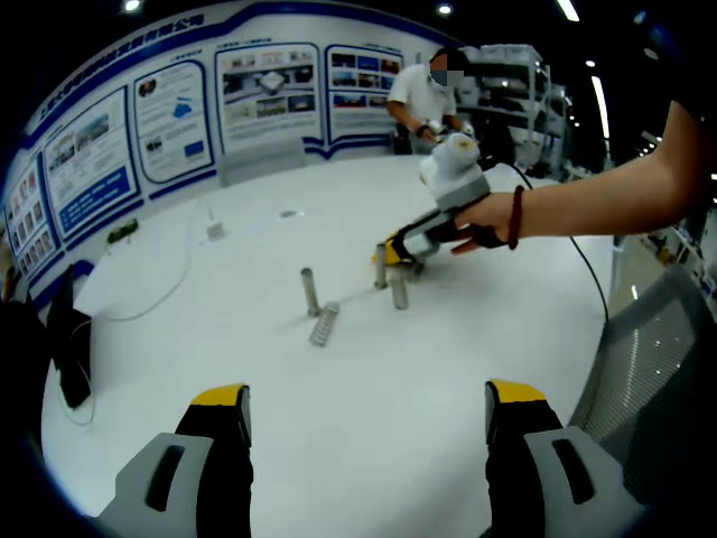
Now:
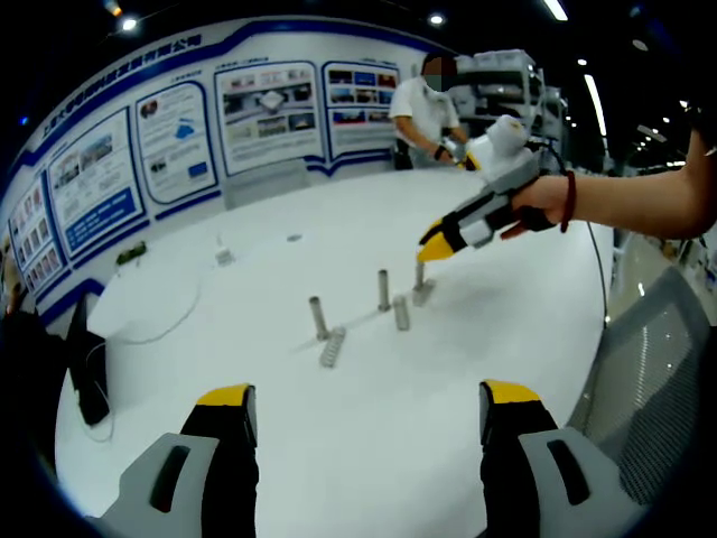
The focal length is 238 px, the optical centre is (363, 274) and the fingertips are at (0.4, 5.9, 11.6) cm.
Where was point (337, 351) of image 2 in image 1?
[330, 329]
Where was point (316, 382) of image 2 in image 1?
[307, 361]
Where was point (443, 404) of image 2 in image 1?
[442, 391]
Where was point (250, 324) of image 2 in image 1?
[238, 299]
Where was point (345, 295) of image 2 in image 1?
[339, 269]
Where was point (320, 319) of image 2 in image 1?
[312, 294]
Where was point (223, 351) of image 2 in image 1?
[210, 327]
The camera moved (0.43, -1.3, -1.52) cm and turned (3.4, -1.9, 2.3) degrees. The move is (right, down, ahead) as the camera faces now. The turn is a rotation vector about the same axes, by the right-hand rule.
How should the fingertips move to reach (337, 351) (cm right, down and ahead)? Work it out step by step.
Match in image 1: (330, 329)
Lens distortion: small
With the camera's turn undone = (330, 329) rotated by (-3.4, 1.9, -2.3) degrees = (340, 345)
Disparity in y = 345 − 351 = -6 px, too small to triangulate
Estimated depth ≈ 26.1 cm
Right of the camera ≈ -2.9 cm
Down from the camera ≈ 8.8 cm
From the fingertips = (right, down, depth) − fingertips = (-2.9, 8.8, 26.1) − (0.4, 5.9, 11.6) = (-3.3, 2.9, 14.5) cm
Would closing now pinch that exact spot? no
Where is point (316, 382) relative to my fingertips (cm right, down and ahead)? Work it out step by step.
Match in image 1: (307, 361)
Lens distortion: small
With the camera's turn undone = (307, 361) rotated by (-3.4, 1.9, -2.3) degrees = (318, 379)
Disparity in y = 379 − 382 = -3 px, too small to triangulate
Estimated depth ≈ 22.7 cm
Right of the camera ≈ -4.9 cm
Down from the camera ≈ 11.3 cm
From the fingertips = (right, down, depth) − fingertips = (-4.9, 11.3, 22.7) − (0.4, 5.9, 11.6) = (-5.3, 5.4, 11.1) cm
Would closing now pinch that exact spot? no
